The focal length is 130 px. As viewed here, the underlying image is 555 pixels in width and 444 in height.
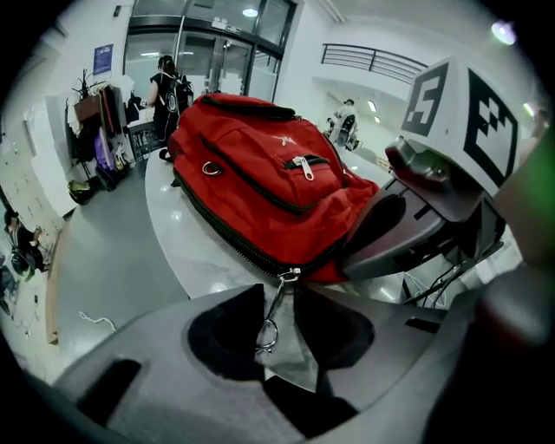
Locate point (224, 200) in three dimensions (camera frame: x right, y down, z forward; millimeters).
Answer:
(-62, -24, 145)

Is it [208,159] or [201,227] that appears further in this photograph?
[208,159]

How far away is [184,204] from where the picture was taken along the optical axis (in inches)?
6.18

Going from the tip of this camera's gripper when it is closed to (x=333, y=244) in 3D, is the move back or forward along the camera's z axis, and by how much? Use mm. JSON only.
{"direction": "forward", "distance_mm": 26}

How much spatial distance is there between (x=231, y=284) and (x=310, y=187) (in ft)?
0.471

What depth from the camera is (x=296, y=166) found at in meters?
0.166

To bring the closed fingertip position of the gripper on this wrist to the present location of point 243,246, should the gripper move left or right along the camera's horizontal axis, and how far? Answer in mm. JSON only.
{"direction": "left", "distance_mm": 39}

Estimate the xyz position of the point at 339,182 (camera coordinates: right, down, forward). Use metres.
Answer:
(0.128, -0.081, 0.251)

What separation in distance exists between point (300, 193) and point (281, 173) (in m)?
0.035

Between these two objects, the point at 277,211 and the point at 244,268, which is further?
the point at 277,211

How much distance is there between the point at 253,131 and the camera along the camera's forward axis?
0.569ft

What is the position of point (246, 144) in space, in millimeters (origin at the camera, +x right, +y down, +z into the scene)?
(-43, -108, 165)

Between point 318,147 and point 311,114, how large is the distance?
5.236 meters

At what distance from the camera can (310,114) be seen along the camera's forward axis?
375.3 centimetres

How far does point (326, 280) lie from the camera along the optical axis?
0.128 metres

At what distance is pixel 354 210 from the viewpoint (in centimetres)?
20.1

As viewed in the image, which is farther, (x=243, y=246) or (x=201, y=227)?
(x=201, y=227)

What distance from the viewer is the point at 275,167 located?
0.159 metres

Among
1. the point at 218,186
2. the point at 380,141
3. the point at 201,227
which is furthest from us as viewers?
the point at 380,141

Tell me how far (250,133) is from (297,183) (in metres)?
0.106

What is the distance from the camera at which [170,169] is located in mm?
212

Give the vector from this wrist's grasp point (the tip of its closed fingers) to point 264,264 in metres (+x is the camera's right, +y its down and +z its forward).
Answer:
(-0.020, -0.016, 0.004)

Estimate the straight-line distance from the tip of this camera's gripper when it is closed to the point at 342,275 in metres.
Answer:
0.064

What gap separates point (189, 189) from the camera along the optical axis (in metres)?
0.141

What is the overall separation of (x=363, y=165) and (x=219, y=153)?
2.492 ft

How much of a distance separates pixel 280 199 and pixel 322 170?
9.2cm

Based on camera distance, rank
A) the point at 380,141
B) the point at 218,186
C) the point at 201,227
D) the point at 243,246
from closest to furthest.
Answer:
the point at 243,246 → the point at 201,227 → the point at 218,186 → the point at 380,141
